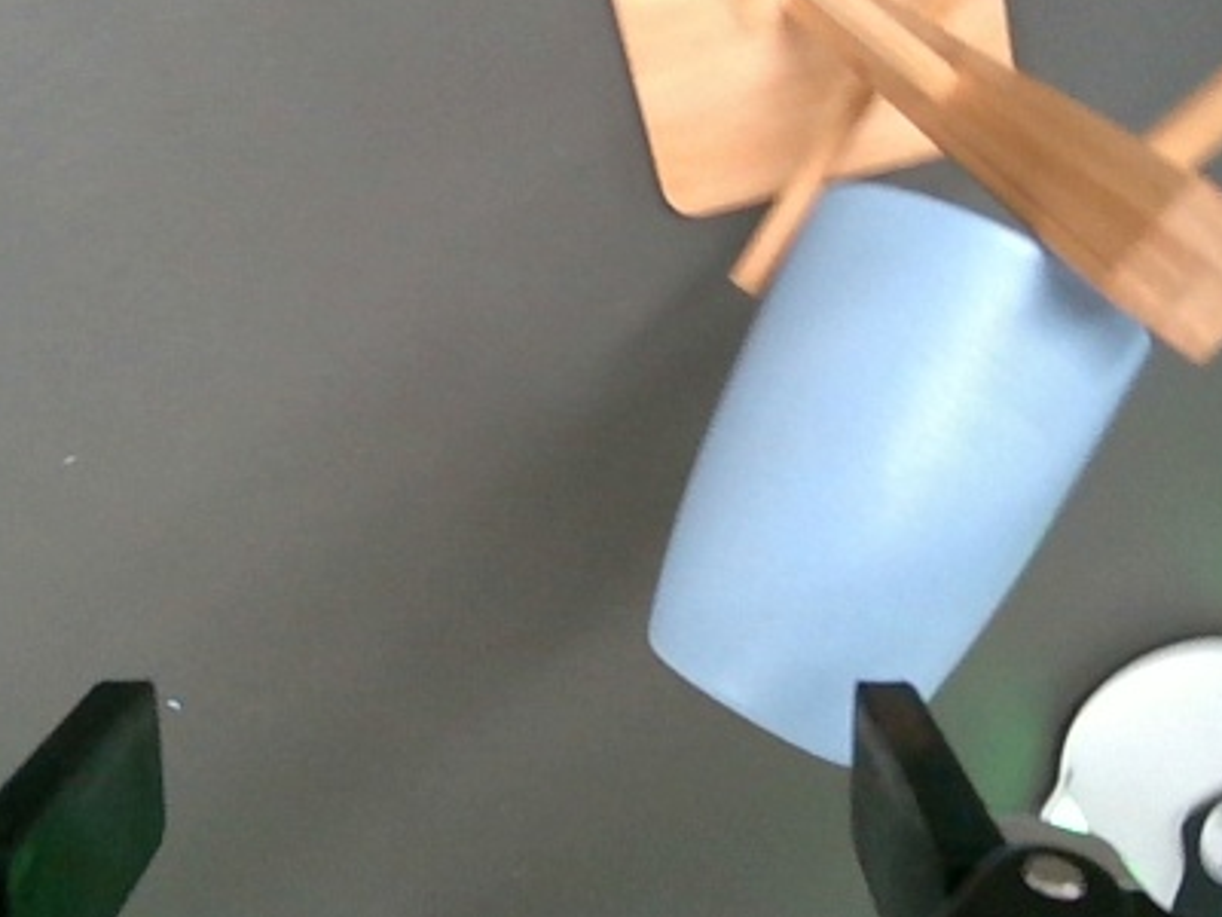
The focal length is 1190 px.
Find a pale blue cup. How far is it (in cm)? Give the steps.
Position in the image: (930, 380)
Opposite edges: (738, 709), (1011, 231)
Span in pixels = √((1011 - 738)² + (709 - 231)²) = 550 px
Physical span ≈ 10.5 cm
Depth = focal length × physical span / span in pixels = 1190 × 10.5 / 550 = 22.7 cm
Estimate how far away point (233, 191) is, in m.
0.54
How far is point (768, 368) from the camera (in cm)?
24.5
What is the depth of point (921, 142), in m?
0.53
